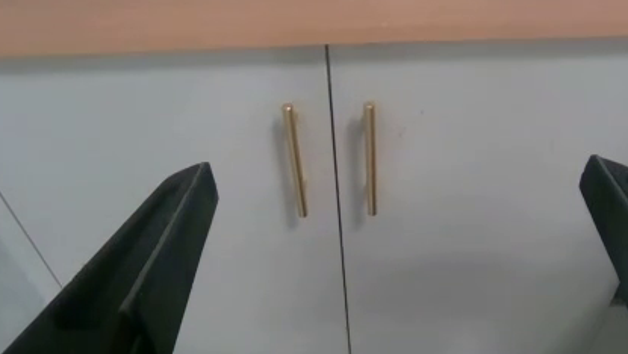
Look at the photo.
dist the point at x=516, y=147 to the cabinet doors at x=330, y=224? -> Just about 0.235 m.
Estimate how far from the lens the cabinet doors at x=330, y=224 is. -> Roughly 0.603 m from the viewpoint.
how far the point at x=600, y=105 from the point at x=436, y=111 -> They're about 0.172 m apart.
Estimate the distance between the camera and the point at x=439, y=97. -> 0.485 m or so.
Could you tell me how far apart the point at x=439, y=97 and the point at x=527, y=165 really are? -> They're about 0.144 m apart.
Give me the depth of the point at x=527, y=165. -> The depth is 0.539 m.
Work out how far the point at x=516, y=147 is from the camera's viewpoint. -> That's 0.524 m.
Need depth of the point at x=436, y=111 from the camera. -> Close to 0.496 m.
